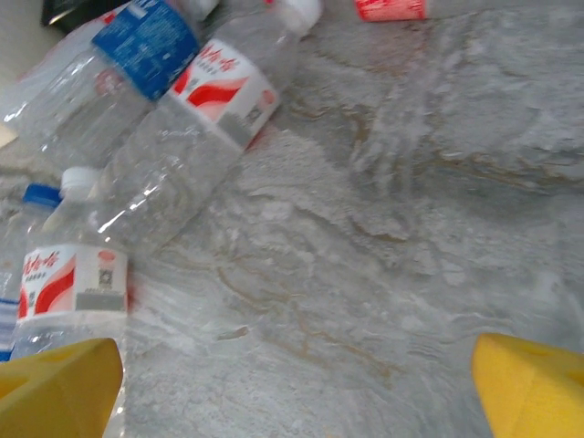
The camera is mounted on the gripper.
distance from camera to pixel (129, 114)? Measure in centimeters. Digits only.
33.7
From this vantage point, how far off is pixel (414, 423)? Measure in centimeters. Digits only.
19.5
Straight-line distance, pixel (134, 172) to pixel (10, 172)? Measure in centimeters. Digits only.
25.6
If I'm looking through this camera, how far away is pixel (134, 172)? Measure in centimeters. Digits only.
24.6
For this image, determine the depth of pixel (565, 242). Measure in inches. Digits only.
7.6
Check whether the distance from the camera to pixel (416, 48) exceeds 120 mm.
Yes.
